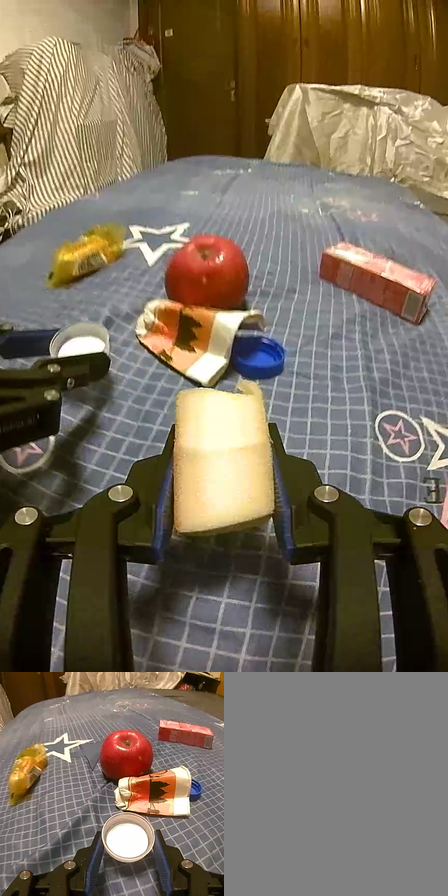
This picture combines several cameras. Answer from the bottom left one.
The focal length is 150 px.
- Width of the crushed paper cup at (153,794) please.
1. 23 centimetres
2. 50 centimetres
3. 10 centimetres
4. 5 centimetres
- 4. 5 centimetres
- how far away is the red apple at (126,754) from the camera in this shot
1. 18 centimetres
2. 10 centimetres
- 1. 18 centimetres
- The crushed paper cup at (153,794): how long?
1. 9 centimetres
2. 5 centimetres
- 1. 9 centimetres
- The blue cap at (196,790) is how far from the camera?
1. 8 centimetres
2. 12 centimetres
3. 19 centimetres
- 3. 19 centimetres
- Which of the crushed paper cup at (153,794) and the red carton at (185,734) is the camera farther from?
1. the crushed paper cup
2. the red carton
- 2. the red carton
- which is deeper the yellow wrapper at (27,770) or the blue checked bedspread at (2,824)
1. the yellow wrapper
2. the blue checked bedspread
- 1. the yellow wrapper
